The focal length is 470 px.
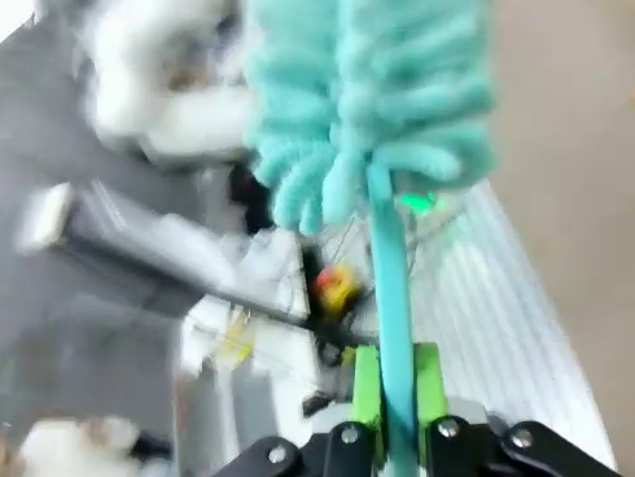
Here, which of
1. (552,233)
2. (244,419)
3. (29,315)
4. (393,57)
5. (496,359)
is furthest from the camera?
(29,315)

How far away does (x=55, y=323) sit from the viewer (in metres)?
2.441

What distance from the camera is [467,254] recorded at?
88.2cm

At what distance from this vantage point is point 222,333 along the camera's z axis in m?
1.285

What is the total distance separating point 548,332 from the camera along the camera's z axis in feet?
2.239

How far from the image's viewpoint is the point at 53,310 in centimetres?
248.4

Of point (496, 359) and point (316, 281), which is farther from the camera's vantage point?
point (316, 281)

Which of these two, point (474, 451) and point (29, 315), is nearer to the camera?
point (474, 451)

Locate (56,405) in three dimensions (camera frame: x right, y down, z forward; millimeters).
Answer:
(-1369, 857, 2097)

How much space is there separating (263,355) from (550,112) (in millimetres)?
807

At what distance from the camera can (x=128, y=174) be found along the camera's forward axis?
141.98 inches

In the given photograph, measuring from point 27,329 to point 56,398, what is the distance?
0.452 meters

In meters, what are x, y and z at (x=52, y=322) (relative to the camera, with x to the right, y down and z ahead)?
(-1.552, 0.479, 2.435)

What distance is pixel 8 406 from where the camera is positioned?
189.2 centimetres

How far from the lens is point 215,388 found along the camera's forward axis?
1105 mm

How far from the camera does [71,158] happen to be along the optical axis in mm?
3304

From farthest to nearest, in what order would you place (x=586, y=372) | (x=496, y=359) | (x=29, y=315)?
1. (x=29, y=315)
2. (x=496, y=359)
3. (x=586, y=372)

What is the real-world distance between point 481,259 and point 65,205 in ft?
2.300

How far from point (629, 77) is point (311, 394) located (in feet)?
2.674

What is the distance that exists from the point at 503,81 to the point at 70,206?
0.732 metres

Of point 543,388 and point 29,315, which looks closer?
point 543,388

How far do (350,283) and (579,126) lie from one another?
60.0 cm

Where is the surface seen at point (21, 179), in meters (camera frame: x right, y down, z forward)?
(-2.114, -0.426, 2.897)
